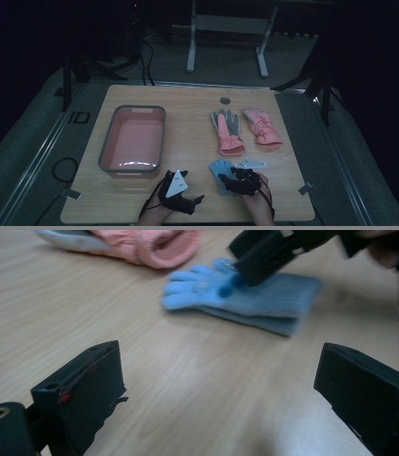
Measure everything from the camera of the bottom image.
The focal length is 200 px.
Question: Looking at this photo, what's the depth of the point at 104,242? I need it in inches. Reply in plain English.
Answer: In this image, the depth of the point at 104,242 is roughly 9.5 in.

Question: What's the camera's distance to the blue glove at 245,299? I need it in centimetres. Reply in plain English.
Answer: Measured from the camera, the blue glove at 245,299 is 16.9 cm away.

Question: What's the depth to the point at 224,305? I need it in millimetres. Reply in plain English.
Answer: From the lens, the point at 224,305 is about 173 mm away.

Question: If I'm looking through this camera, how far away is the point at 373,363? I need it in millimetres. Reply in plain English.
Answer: The z-distance from the camera to the point at 373,363 is 69 mm.

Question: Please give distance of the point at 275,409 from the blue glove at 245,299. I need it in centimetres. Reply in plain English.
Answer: The segment joining the point at 275,409 and the blue glove at 245,299 has a length of 8.9 cm.

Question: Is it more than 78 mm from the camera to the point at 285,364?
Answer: yes

